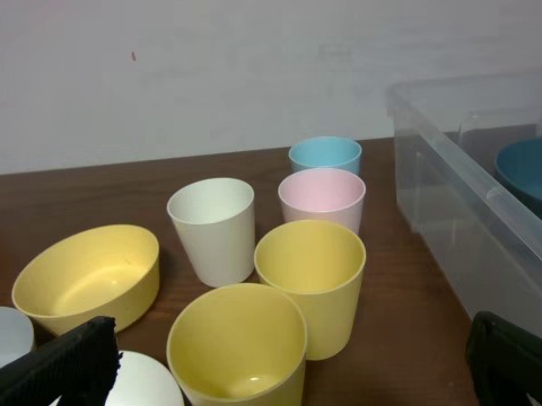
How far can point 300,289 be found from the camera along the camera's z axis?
30.6 centimetres

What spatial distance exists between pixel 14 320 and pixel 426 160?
352mm

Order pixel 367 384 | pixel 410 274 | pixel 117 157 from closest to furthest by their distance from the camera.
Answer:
pixel 367 384 < pixel 410 274 < pixel 117 157

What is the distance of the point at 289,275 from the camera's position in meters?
0.29

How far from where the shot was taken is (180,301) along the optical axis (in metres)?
0.34

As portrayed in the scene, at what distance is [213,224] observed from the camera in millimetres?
295

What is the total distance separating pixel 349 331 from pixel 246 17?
0.44 m

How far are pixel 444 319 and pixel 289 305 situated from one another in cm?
14.8

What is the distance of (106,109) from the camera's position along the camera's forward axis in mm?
584

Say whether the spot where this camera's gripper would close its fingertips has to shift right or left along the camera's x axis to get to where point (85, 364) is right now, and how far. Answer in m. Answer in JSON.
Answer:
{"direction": "left", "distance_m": 0.044}

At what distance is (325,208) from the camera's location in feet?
1.17

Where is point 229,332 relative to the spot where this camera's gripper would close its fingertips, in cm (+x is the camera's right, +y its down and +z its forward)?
(-3.0, 5.1, 14.6)

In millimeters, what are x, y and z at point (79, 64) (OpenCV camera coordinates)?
(-282, -204, 549)

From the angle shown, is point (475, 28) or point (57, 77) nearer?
point (475, 28)

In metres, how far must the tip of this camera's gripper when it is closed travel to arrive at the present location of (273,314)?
0.14

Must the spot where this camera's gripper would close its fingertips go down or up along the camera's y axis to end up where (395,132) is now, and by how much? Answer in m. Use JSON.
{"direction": "up", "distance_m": 0.104}

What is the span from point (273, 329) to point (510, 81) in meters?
0.36

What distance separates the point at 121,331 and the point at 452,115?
0.40 m

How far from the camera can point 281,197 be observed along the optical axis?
311mm

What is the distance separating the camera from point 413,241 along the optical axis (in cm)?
37.1

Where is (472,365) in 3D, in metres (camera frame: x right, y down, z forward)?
(0.052, 0.042, 0.092)

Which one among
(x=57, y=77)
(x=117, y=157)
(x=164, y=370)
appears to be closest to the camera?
(x=164, y=370)

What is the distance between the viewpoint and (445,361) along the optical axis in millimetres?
257

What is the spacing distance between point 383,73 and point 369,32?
0.07 meters

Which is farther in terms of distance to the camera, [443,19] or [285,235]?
[443,19]

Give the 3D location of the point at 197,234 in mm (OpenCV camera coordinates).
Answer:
(-60, 25, 300)

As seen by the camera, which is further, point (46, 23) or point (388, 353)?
point (46, 23)
